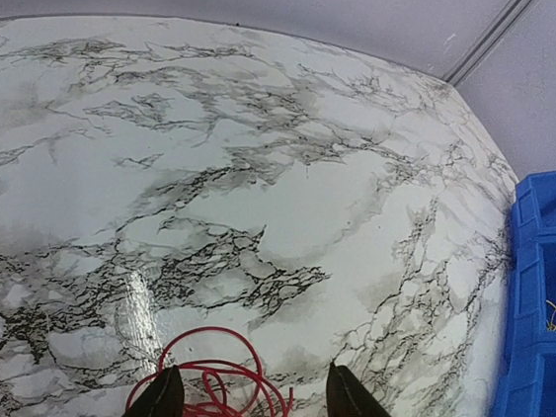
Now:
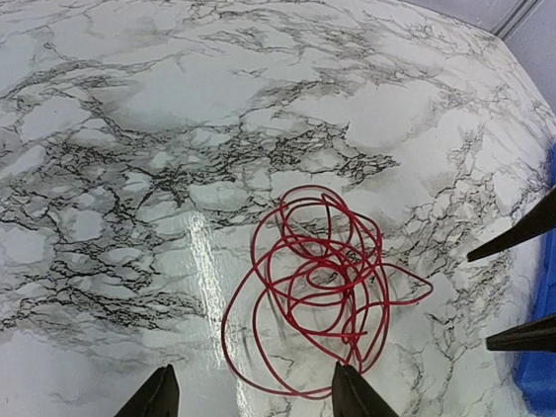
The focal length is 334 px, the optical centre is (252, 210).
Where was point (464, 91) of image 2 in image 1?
[415, 157]
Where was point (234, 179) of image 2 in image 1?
[104, 324]
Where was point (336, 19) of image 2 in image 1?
[264, 76]
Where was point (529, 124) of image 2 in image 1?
[486, 184]
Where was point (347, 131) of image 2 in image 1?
[261, 240]
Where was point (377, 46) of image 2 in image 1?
[312, 110]
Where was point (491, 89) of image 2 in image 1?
[444, 149]
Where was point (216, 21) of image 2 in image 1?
[110, 86]
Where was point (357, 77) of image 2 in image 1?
[281, 156]
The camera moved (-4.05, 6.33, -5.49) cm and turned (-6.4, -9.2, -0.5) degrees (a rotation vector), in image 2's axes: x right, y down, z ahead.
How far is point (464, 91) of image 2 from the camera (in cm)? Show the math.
Same point in image 1: (415, 157)
Lens distortion: too large to triangulate
Depth by eye ≈ 37.4 cm
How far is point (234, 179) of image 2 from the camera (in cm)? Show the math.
Same point in image 1: (104, 324)
Lens distortion: too large to triangulate
Depth by eye ≈ 23.2 cm
